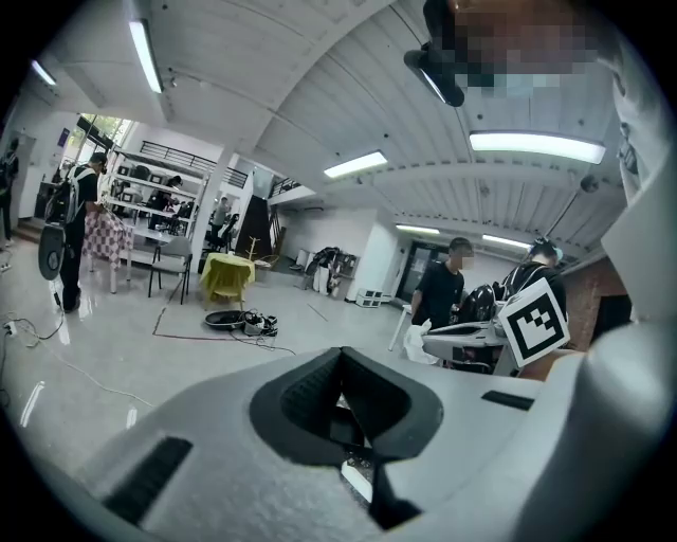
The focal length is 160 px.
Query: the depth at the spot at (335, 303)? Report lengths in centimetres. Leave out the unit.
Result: 396
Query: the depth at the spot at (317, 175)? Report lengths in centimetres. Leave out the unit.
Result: 353
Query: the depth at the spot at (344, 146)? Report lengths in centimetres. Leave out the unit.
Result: 222
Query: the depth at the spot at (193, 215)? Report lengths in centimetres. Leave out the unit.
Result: 203
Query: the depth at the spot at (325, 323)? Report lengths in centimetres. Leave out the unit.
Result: 262
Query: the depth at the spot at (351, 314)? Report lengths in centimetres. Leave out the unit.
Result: 346
